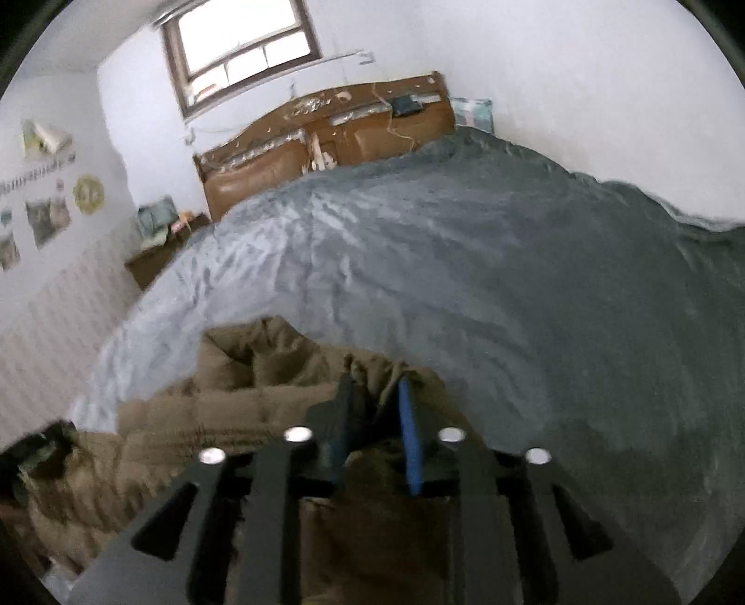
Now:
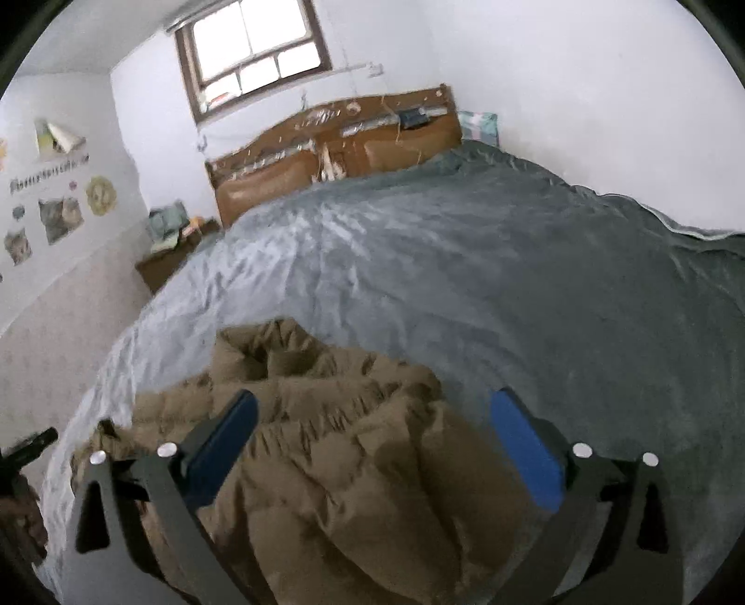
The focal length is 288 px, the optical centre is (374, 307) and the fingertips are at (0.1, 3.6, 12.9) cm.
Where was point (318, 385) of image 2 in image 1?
[305, 390]
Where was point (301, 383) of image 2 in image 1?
[288, 389]
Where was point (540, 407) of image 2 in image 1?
[552, 406]
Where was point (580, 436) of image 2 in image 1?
[594, 434]
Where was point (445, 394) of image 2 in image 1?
[449, 395]
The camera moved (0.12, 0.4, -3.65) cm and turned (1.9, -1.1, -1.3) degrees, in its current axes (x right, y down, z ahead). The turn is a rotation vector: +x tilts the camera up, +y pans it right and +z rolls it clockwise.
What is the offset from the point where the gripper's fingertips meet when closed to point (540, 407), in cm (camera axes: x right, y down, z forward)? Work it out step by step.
Match in image 1: (552, 406)
Lens distortion: too large to triangulate
Depth ≈ 27.5 cm
Right of the camera ≈ 19.0 cm
Down from the camera ≈ 11.5 cm
Offset = (right, down, depth) − fingertips = (19.0, 11.5, 27.5) − (0.1, 3.6, 12.9) = (18.9, 7.9, 14.6) cm
Between the fingers? no
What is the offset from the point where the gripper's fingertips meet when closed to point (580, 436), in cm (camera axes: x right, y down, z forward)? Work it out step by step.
Match in image 1: (594, 434)
Lens distortion: too large to triangulate
Depth ≈ 22.5 cm
Right of the camera ≈ 21.9 cm
Down from the camera ≈ 13.7 cm
Offset = (right, down, depth) − fingertips = (21.9, 13.7, 22.5) − (0.1, 3.6, 12.9) = (21.8, 10.1, 9.6) cm
Between the fingers? no
